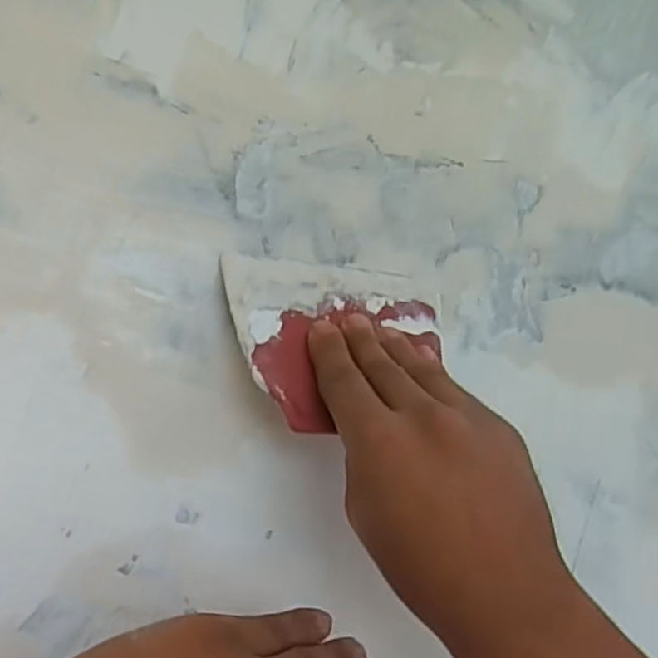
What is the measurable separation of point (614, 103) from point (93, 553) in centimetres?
42.7

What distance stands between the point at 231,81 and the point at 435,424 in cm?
22.3

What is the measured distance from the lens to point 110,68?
334 mm

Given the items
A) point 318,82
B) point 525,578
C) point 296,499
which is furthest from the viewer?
point 318,82

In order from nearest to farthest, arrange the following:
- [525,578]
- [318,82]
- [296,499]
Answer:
[525,578], [296,499], [318,82]

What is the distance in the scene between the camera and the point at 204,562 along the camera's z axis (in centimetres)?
32.1

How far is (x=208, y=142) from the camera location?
0.348 meters

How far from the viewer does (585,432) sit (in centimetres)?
40.5

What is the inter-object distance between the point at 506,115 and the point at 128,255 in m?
0.252

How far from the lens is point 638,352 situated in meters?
0.431

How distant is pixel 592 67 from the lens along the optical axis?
44.4 centimetres

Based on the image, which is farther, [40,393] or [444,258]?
[444,258]

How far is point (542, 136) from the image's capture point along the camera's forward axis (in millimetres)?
423

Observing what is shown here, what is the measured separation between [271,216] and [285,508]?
157 mm

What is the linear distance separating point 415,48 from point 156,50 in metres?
0.157

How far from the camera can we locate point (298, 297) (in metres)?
0.343

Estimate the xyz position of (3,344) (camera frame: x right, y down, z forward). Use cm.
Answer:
(-15.1, 0.7, 30.2)

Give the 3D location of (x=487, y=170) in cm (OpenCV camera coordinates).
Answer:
(9.9, -9.9, 40.6)

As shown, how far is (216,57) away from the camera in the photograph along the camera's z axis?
1.165ft

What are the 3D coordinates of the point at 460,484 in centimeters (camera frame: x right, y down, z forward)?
(5.0, 5.9, 24.7)

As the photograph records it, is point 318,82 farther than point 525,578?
Yes

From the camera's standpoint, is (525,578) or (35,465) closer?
(525,578)

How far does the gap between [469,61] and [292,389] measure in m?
0.248
